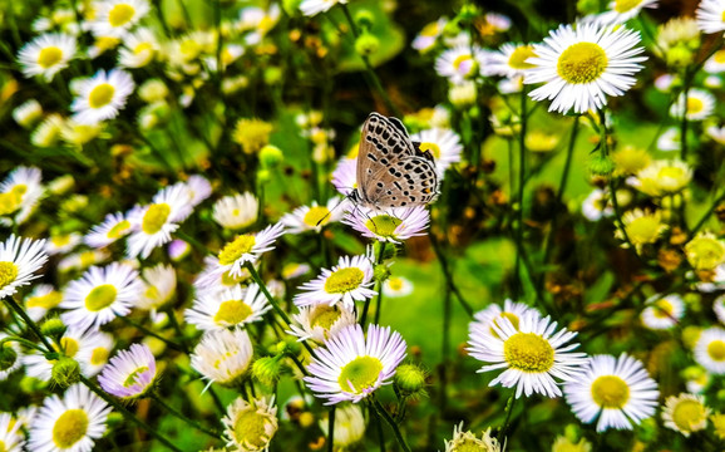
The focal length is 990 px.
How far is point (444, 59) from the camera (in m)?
0.202
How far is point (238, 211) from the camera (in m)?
0.171
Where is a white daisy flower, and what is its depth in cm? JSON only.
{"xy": [527, 354], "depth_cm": 13.5}
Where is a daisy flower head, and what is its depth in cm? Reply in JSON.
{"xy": [585, 65], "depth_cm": 15.3}
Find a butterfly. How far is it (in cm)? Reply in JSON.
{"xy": [393, 167], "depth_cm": 15.2}
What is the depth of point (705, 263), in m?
0.162
